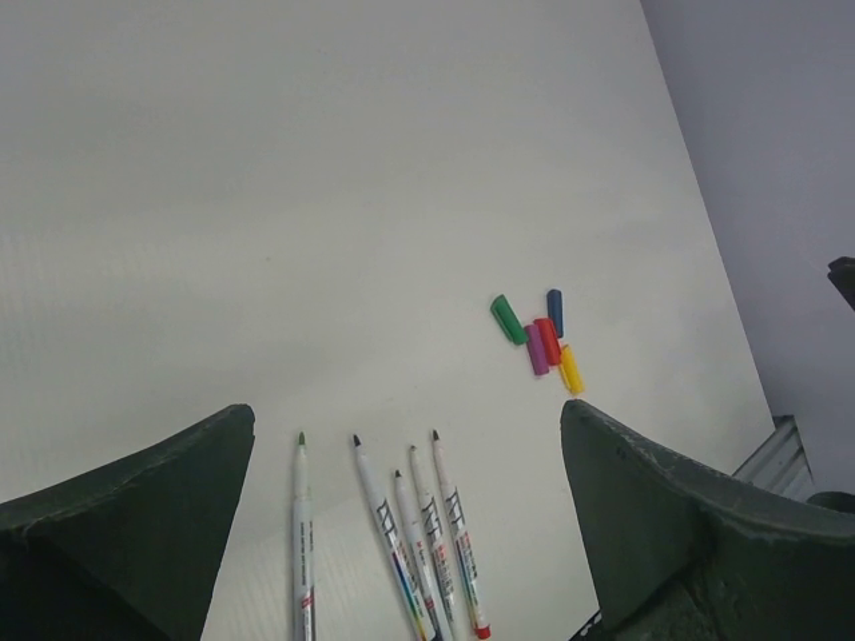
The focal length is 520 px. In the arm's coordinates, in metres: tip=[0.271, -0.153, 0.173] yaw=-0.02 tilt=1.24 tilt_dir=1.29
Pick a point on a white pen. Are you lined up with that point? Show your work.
White pen: at (303, 537)
Going straight down, the gripper lands at: (232, 449)
Gap right in the picture ≈ 0.041 m
Gap up in the picture ≈ -0.043 m
Picture right, in the arm's axes = (cos(yaw), sin(yaw)) = (cos(-0.02), sin(-0.02)) = (1.000, -0.020)
Picture up, in the arm's axes = (-sin(yaw), cos(yaw)) = (0.020, 1.000)
Move = gap right × picture right + gap up × picture up = 0.041 × (1.000, -0.020) + (-0.043) × (0.020, 1.000) = (0.040, -0.044) m
Target = tip + move = (0.271, -0.153) + (0.040, -0.044) = (0.311, -0.197) m
Length of the move = √(0.040² + (-0.044)²) = 0.059 m
Lined up (within 0.02 m)? 0.059 ≥ 0.02, so no
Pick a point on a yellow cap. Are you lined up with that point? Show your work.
Yellow cap: at (568, 367)
Going straight down, the gripper lands at: (232, 449)
Gap right in the picture ≈ 0.267 m
Gap up in the picture ≈ 0.081 m
Picture right, in the arm's axes = (cos(yaw), sin(yaw)) = (cos(-0.02), sin(-0.02)) = (1.000, -0.020)
Picture up, in the arm's axes = (-sin(yaw), cos(yaw)) = (0.020, 1.000)
Move = gap right × picture right + gap up × picture up = 0.267 × (1.000, -0.020) + 0.081 × (0.020, 1.000) = (0.269, 0.076) m
Target = tip + move = (0.271, -0.153) + (0.269, 0.076) = (0.540, -0.077) m
Length of the move = √(0.269² + 0.076²) = 0.280 m
Lined up (within 0.02 m)? 0.280 ≥ 0.02, so no
